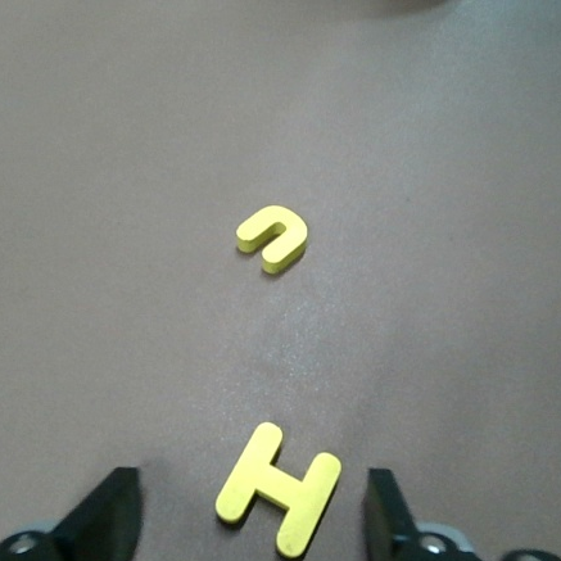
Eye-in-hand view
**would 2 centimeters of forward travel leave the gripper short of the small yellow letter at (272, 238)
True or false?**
True.

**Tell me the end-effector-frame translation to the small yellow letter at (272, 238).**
0.6 centimeters right; 8.9 centimeters up; 4.9 centimeters forward.

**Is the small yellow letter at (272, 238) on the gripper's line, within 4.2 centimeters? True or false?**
False.

